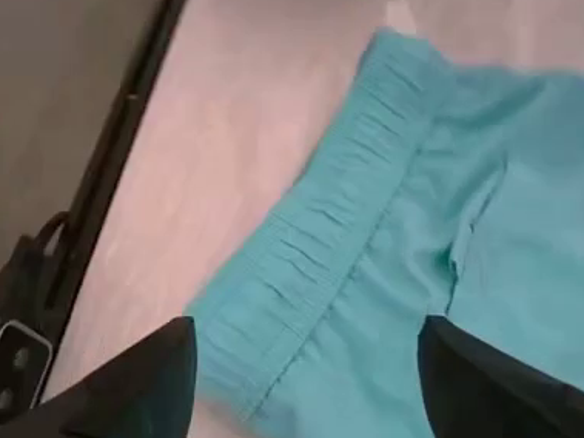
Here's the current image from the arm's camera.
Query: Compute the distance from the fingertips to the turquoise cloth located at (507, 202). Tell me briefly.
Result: About 20.0 cm.
